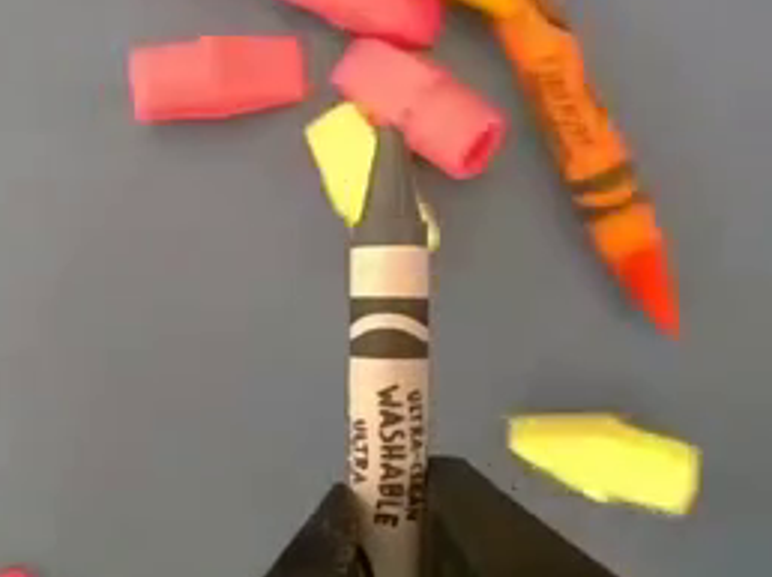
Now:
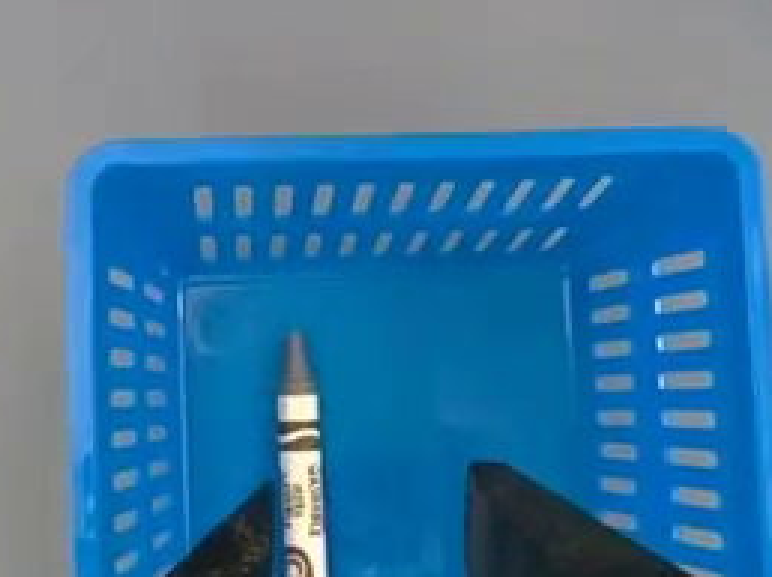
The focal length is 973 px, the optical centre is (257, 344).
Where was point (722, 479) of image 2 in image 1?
out of view
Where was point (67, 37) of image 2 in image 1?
out of view
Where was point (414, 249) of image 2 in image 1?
out of view
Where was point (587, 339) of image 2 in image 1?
out of view
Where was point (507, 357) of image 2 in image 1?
out of view
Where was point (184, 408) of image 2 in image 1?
out of view
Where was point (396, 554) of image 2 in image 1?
out of view
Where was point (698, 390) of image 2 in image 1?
out of view
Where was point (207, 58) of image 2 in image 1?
out of view
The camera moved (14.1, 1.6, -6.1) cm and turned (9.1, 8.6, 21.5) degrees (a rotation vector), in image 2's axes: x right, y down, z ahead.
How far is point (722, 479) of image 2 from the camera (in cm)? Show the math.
Match in image 1: out of view, so can't triangulate
Depth ≈ 16.4 cm
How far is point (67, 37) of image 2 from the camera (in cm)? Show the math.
Match in image 1: out of view, so can't triangulate
Depth ≈ 21.4 cm
